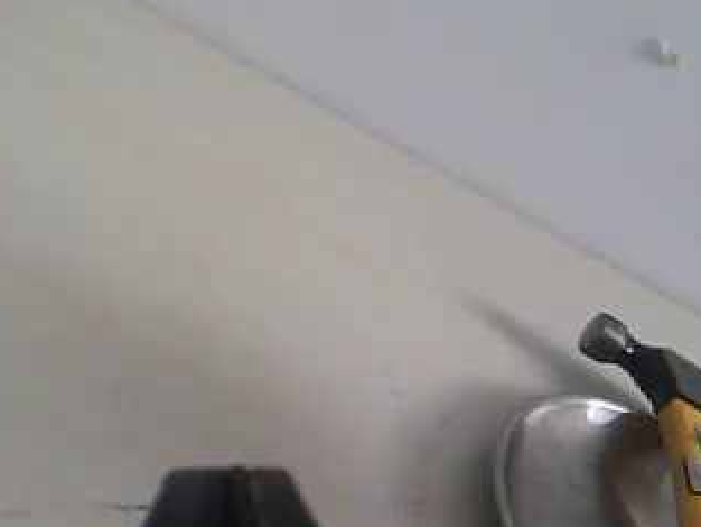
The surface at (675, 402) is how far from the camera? 52.4 centimetres
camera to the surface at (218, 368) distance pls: 42.6 centimetres
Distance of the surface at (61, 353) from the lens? 38.7 centimetres
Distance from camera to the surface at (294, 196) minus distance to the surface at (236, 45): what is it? -8.9 centimetres
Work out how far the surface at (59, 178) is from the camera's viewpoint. 46.8 centimetres
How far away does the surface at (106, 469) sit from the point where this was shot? 35.7 centimetres
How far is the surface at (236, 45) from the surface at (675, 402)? 31.5 centimetres
